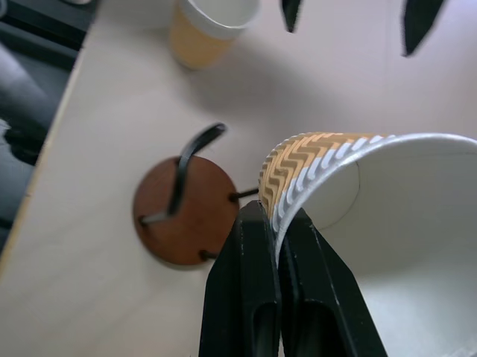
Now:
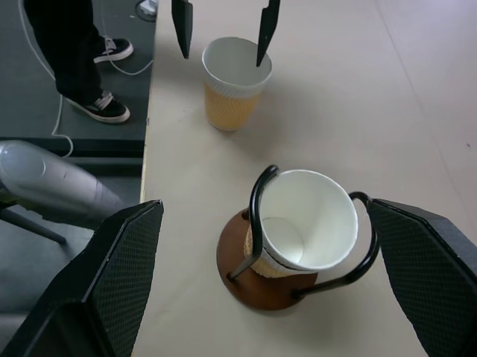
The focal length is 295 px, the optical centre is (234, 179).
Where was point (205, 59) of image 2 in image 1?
out of view
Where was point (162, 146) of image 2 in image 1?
[106, 57]
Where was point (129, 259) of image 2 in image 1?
on the gripper
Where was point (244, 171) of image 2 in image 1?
[191, 117]
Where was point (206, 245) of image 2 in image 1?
[126, 182]
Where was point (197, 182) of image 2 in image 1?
[135, 112]
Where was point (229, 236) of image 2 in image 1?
[152, 181]
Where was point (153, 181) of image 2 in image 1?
[84, 95]
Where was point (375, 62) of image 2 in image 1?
[357, 52]
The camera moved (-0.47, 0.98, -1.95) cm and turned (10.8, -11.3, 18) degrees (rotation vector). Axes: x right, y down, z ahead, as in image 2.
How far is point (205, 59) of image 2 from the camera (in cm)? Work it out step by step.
Match in image 1: out of view, so can't triangulate
Depth by eye ~ 29.2 cm
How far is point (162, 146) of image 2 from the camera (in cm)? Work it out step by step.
Match in image 1: (106, 57)
Lens distortion: small
Without the rotation = (106, 57) rotated by (-10.8, 11.3, -18) degrees = (155, 154)
Shift in y = 154 - 146 = 8 px, too small to triangulate
Depth by eye ~ 33.3 cm
